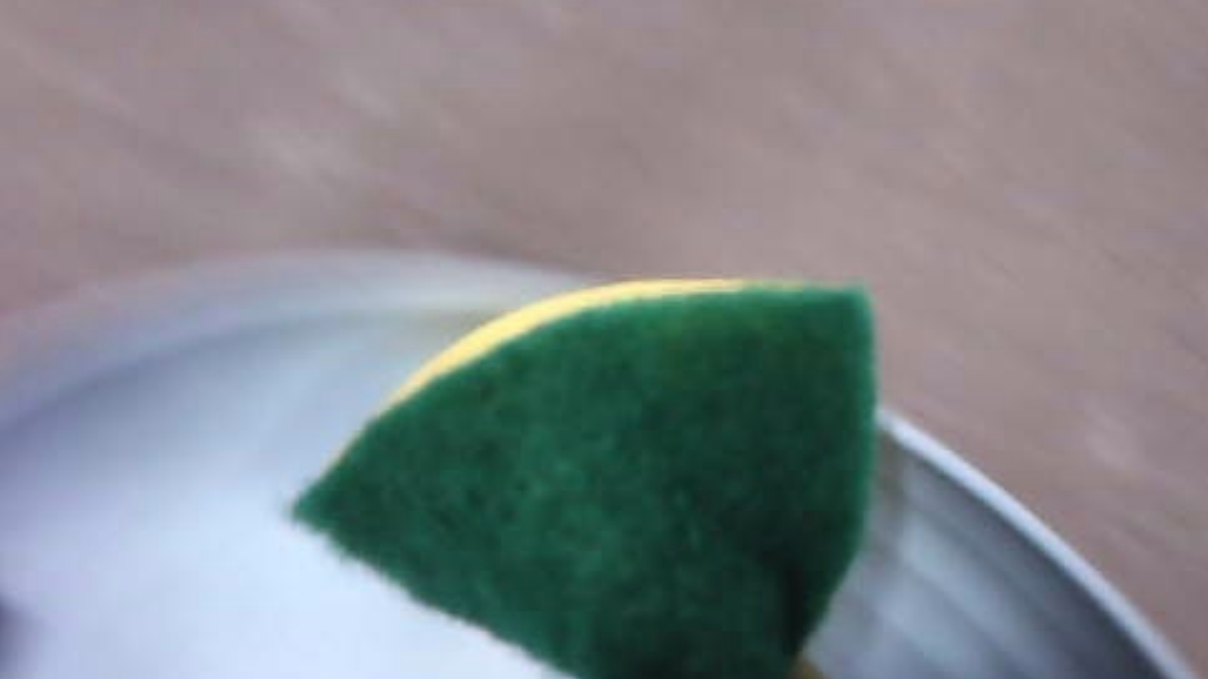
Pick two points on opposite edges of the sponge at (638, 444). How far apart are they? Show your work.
True span ≈ 4.6 cm
Endpoints: (455, 343), (849, 561)
Span in the image = √((849 - 455)² + (561 - 343)²) = 450 px
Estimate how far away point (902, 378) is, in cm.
39.6
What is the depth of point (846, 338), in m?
0.11
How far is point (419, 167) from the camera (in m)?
0.43
